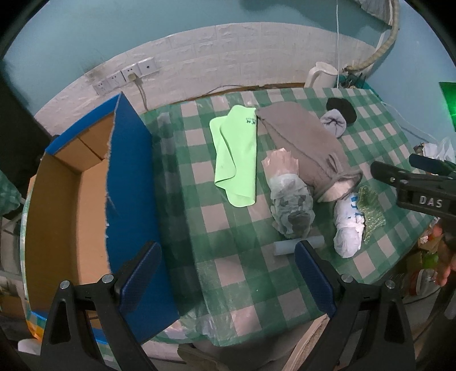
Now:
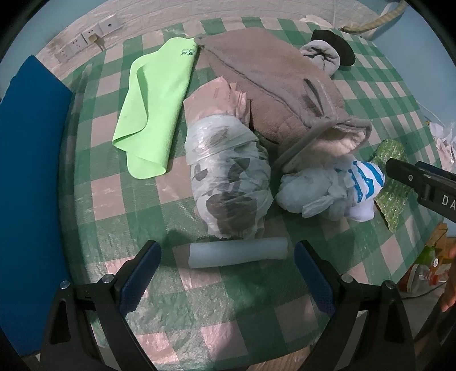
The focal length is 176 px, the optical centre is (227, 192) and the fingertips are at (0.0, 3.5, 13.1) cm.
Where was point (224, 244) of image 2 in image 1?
[293, 240]
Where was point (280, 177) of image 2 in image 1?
[314, 205]
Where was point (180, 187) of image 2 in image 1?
[263, 212]
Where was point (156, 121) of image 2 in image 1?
[242, 171]
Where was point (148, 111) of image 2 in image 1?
[235, 164]
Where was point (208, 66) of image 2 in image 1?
[266, 134]
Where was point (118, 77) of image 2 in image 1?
[201, 132]
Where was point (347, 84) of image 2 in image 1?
[351, 138]
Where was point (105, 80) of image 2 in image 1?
[190, 133]
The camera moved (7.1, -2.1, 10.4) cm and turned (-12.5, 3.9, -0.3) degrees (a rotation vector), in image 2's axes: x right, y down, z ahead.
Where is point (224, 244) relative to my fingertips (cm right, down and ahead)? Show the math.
In image 1: (293, 240)
Lens distortion: too large to triangulate
Depth by eye: about 11.4 cm
Right of the camera = (x - centre x) * depth / focal length = (224 - 227) * 11.4 / 176 = -0.2 cm
Down from the camera = (y - centre y) * depth / focal length = (244 - 192) * 11.4 / 176 = 3.4 cm
Offset = (right, down, depth) - fingertips = (-0.2, 3.4, 11.4) - (0.0, 3.5, 13.1) = (-0.2, -0.1, -1.7) cm
Between the fingers? yes
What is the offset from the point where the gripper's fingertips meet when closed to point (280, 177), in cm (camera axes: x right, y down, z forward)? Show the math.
In image 1: (314, 205)
Lens distortion: too large to triangulate
Depth by eye: about 14.1 cm
Right of the camera: about 4.4 cm
Down from the camera: about -1.2 cm
Offset = (right, down, depth) - fingertips = (4.4, -1.2, 14.1) - (0.0, 3.5, 13.1) = (4.4, -4.7, 1.0) cm
Between the fingers? no
